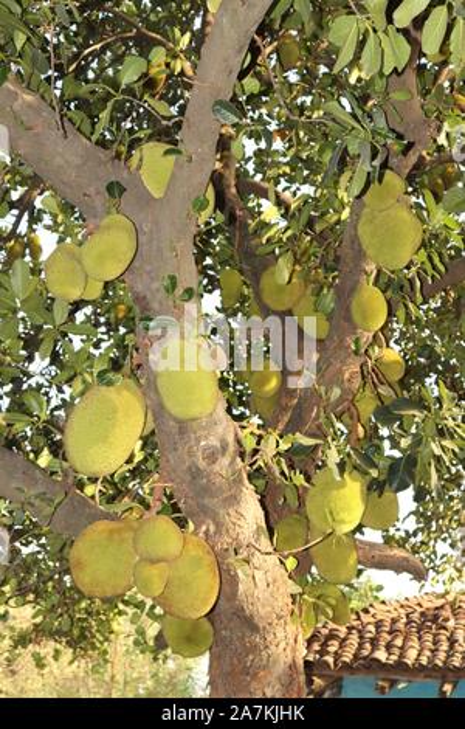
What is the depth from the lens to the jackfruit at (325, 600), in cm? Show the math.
Edge pixels: (305, 587), (348, 620)
True span across the view ≈ 16.7 cm
Span in the image = √((348 − 305)² + (620 − 587)²) = 54 px
Focal length ≈ 1000 px
Depth = focal length × true span / span in the image = 1000 × 16.7 / 54 = 309.3 cm
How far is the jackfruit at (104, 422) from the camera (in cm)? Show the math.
Edge pixels: (103, 385), (103, 476)
True span across the view ≈ 22.7 cm
Span in the image = 476 − 385 = 91 px
Depth = focal length × true span / span in the image = 1000 × 22.7 / 91 = 249.5 cm
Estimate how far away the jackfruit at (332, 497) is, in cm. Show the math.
Edge pixels: (327, 467), (327, 533)
True span across the view ≈ 18.6 cm
Span in the image = 533 − 467 = 66 px
Depth = focal length × true span / span in the image = 1000 × 18.6 / 66 = 281.8 cm
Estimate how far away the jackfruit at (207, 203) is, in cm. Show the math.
Edge pixels: (211, 182), (199, 225)
True span across the view ≈ 11.2 cm
Span in the image = √((211 − 199)² + (225 − 182)²) = 45 px
Depth = focal length × true span / span in the image = 1000 × 11.2 / 45 = 248.9 cm
